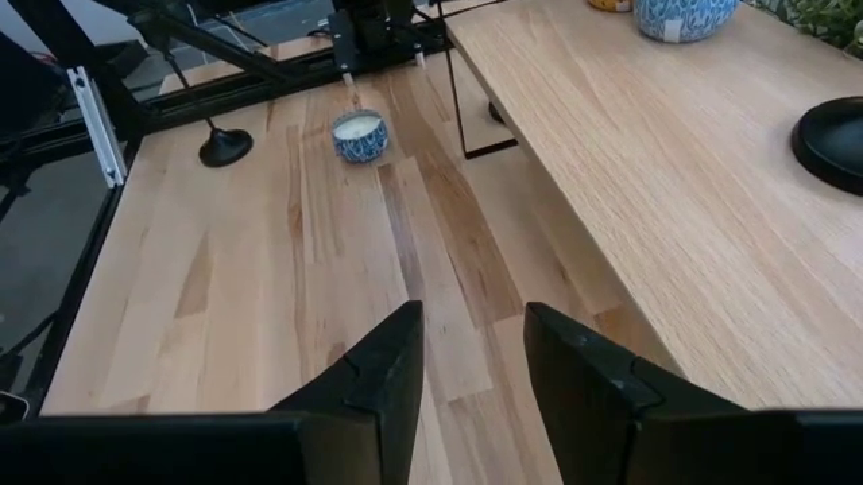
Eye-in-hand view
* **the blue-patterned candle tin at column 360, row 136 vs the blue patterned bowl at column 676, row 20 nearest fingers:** The blue patterned bowl
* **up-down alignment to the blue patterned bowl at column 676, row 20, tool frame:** Up by 0.091 m
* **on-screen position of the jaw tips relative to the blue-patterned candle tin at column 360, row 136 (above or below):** Below
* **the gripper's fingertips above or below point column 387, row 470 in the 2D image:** Above
